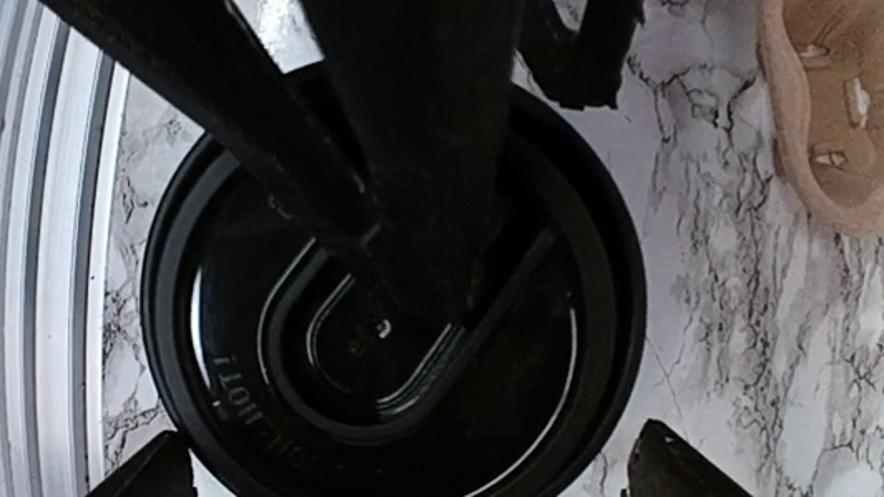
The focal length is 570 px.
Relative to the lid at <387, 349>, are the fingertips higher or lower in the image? lower
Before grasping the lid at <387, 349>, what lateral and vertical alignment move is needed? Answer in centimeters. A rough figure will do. left: 0 centimetres and up: 2 centimetres
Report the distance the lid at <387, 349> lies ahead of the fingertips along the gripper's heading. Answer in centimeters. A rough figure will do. ~1 centimetre
